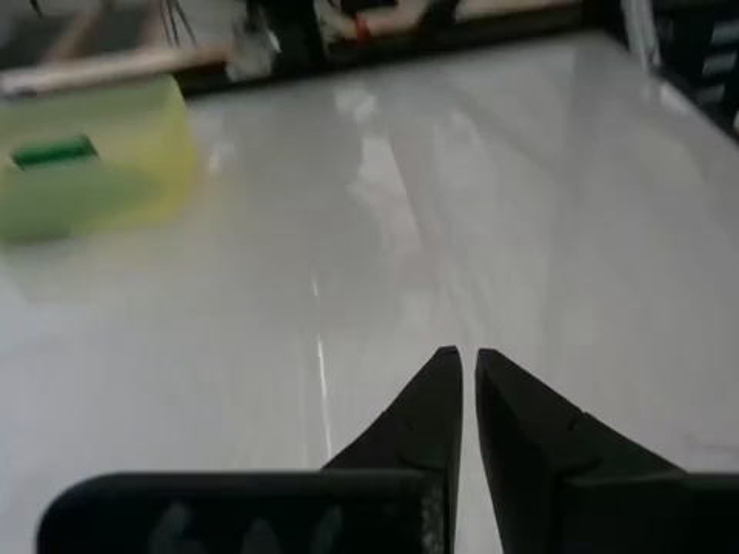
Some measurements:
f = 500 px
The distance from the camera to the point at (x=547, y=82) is 50 centimetres.
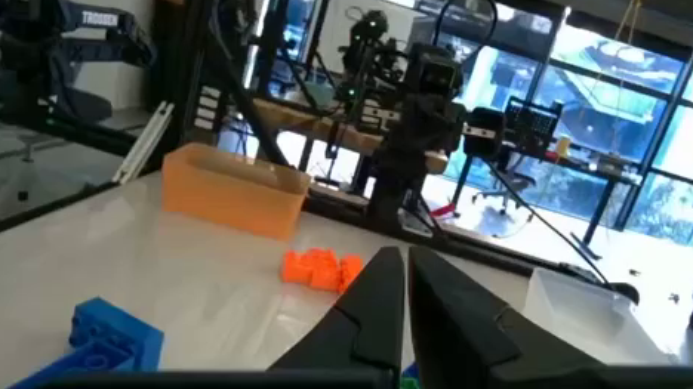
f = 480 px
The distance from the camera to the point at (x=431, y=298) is 8 centimetres.
